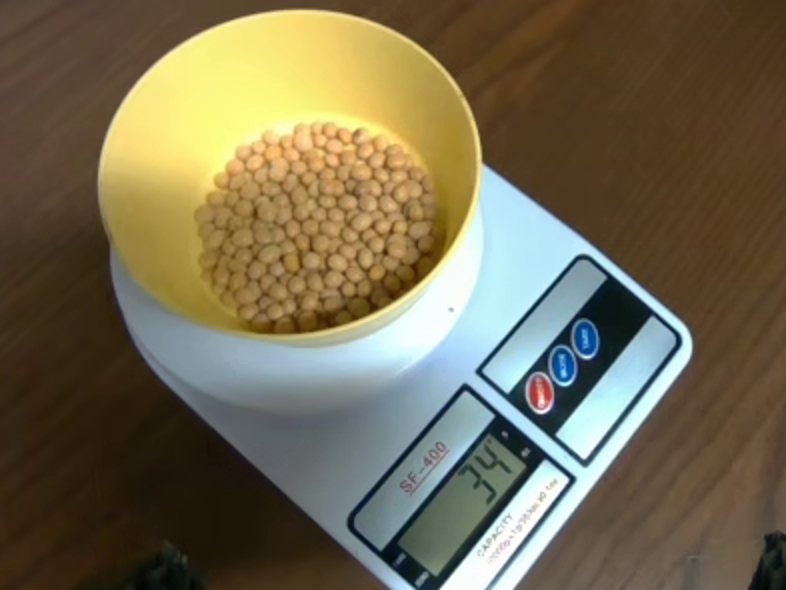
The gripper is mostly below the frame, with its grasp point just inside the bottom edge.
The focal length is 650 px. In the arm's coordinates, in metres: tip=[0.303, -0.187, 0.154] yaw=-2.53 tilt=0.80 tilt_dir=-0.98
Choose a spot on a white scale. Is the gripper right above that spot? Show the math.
White scale: at (443, 473)
Going straight down, the gripper lands at: (468, 586)
Gap right in the image ≈ -0.010 m
Gap up in the image ≈ 0.039 m
Image right, in the arm's axes = (cos(yaw), sin(yaw)) = (cos(-2.53), sin(-2.53)) = (-0.819, -0.574)
Image up, in the arm's axes = (-sin(yaw), cos(yaw)) = (0.574, -0.819)
Move = gap right × image right + gap up × image up = -0.010 × (-0.819, -0.574) + 0.039 × (0.574, -0.819) = (0.031, -0.026) m
New position = tip + move = (0.303, -0.187) + (0.031, -0.026) = (0.334, -0.213) m
Length of the move = √(0.031² + (-0.026)²) = 0.040 m
Lined up (within 0.02 m)? 0.040 ≥ 0.02, so no
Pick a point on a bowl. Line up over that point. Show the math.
Bowl: at (287, 67)
Going straight down, the gripper lands at: (468, 586)
Gap right in the image ≈ -0.070 m
Gap up in the image ≈ 0.176 m
Image right, in the arm's axes = (cos(yaw), sin(yaw)) = (cos(-2.53), sin(-2.53)) = (-0.819, -0.574)
Image up, in the arm's axes = (-sin(yaw), cos(yaw)) = (0.574, -0.819)
Move = gap right × image right + gap up × image up = -0.070 × (-0.819, -0.574) + 0.176 × (0.574, -0.819) = (0.158, -0.104) m
New position = tip + move = (0.303, -0.187) + (0.158, -0.104) = (0.461, -0.291) m
Length of the move = √(0.158² + (-0.104)²) = 0.189 m
Already lined up (within 0.02 m)? 0.189 ≥ 0.02, so no
